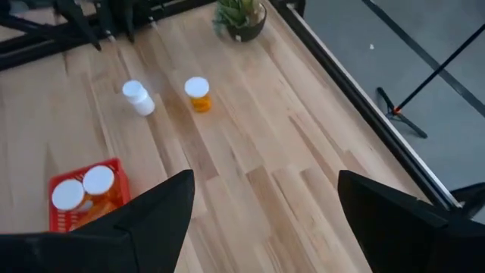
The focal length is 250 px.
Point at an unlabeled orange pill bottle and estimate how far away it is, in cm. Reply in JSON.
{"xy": [198, 83], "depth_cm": 46.8}
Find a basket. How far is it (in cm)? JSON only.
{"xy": [63, 219], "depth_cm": 38.8}
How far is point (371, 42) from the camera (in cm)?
174.5
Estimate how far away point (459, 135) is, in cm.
142.9
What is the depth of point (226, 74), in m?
0.560
